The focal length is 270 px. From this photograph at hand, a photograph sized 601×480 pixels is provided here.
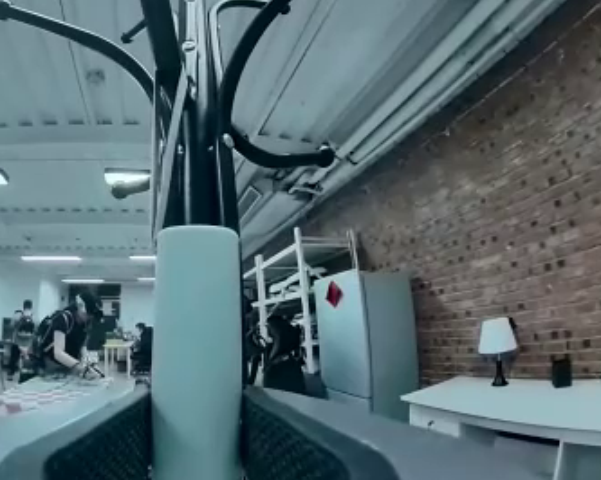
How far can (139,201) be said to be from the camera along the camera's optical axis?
3133mm

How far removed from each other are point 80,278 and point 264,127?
354.7 cm

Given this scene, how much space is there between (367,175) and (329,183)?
37.7 cm

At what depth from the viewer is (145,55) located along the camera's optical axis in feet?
4.59

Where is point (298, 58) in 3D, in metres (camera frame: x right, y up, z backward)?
(0.063, 1.266, -1.797)

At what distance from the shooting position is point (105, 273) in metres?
3.42

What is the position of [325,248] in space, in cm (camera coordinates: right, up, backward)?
(23.9, -7.6, -268.1)

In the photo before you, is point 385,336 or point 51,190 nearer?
point 385,336

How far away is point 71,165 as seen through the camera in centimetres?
207.4

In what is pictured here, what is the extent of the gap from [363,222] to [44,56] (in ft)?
9.67

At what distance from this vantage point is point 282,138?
267.7 cm

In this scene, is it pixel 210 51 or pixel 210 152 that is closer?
pixel 210 152

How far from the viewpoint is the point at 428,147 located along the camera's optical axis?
7.016ft

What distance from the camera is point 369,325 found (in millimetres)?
1860

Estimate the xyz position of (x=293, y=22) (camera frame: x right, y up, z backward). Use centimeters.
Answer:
(5.3, 134.3, -150.9)

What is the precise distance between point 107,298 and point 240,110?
3.38m

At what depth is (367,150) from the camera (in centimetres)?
235.0

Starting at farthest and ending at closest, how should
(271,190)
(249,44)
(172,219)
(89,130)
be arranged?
(271,190) > (89,130) > (249,44) > (172,219)

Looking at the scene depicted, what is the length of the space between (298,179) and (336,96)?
972mm

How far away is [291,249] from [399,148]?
4.234 ft

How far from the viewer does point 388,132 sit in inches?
84.41

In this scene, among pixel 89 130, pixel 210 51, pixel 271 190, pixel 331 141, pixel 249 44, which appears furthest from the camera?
pixel 271 190

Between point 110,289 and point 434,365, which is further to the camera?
point 110,289
